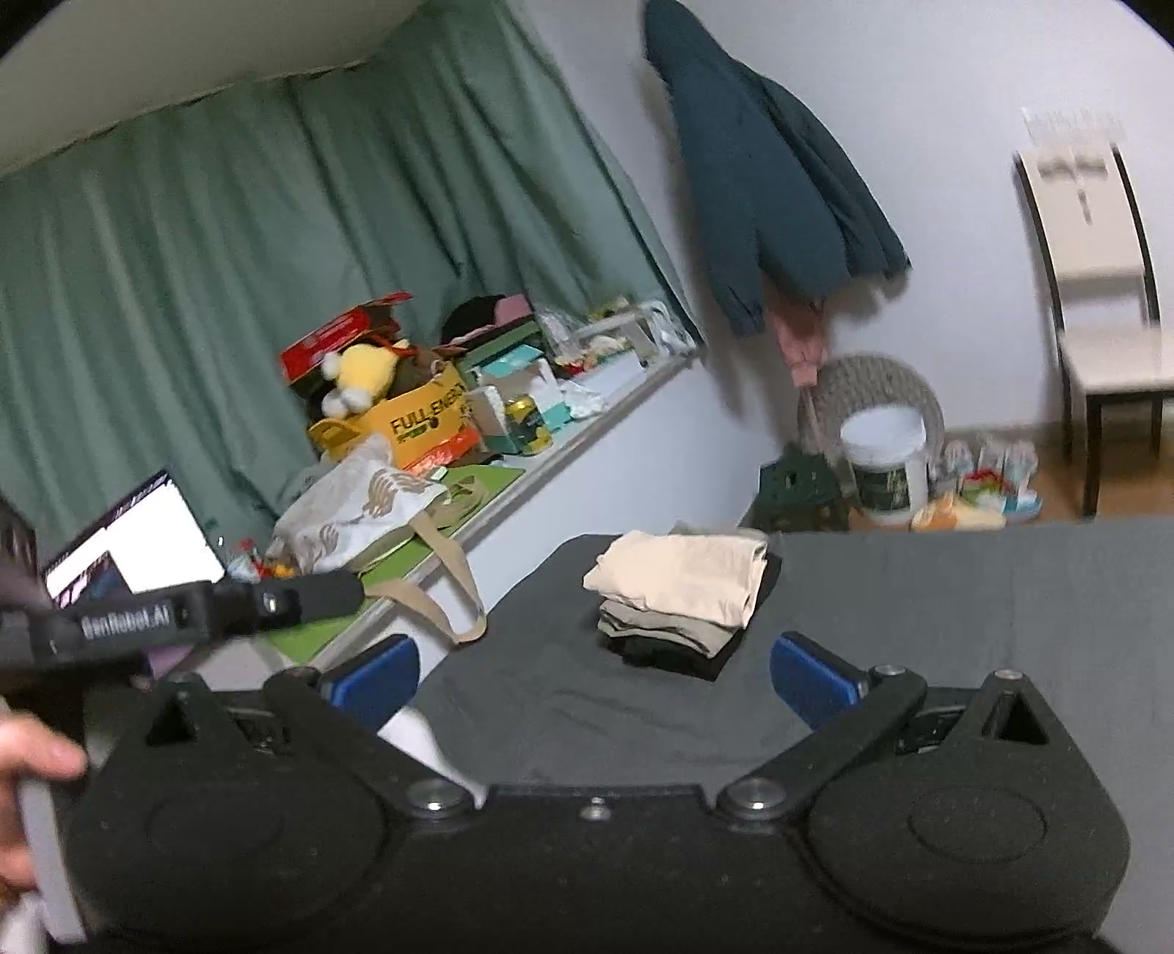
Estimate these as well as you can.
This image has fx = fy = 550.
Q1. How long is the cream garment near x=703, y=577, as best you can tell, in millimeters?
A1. 203 millimeters.

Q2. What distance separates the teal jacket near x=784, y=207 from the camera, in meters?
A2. 1.09 meters.

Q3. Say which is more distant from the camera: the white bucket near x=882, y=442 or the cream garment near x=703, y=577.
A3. The white bucket.

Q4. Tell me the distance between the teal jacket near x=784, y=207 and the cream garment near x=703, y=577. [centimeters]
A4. 95 centimeters.

